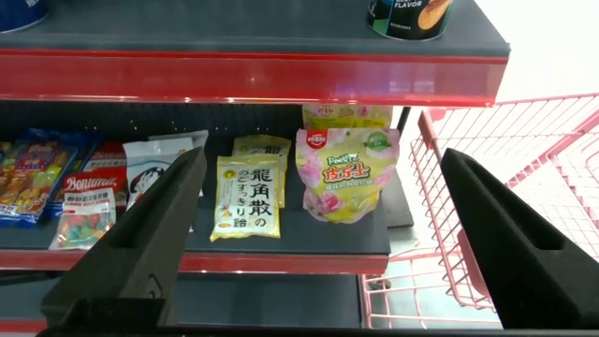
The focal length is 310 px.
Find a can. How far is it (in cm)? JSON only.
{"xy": [411, 14], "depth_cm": 22.9}
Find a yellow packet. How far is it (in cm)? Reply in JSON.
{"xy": [245, 198], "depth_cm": 61.7}
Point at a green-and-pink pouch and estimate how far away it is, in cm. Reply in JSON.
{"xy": [348, 173], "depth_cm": 52.9}
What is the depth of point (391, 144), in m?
0.513
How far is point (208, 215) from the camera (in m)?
0.616
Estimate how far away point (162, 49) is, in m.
0.241
